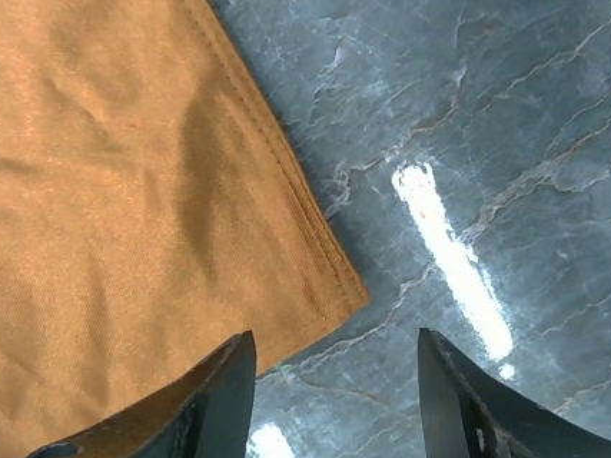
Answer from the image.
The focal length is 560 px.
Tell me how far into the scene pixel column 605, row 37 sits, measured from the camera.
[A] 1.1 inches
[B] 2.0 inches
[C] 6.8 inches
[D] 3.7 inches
[C] 6.8 inches
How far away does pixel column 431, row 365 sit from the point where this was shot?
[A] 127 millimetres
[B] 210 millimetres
[A] 127 millimetres
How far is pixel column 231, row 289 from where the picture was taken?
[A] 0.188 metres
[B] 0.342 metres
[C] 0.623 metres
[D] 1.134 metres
[A] 0.188 metres
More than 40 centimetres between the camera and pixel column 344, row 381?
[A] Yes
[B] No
[B] No
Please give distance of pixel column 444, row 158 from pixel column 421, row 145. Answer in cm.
0.8 centimetres
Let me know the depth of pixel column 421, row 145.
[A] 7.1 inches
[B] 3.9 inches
[A] 7.1 inches
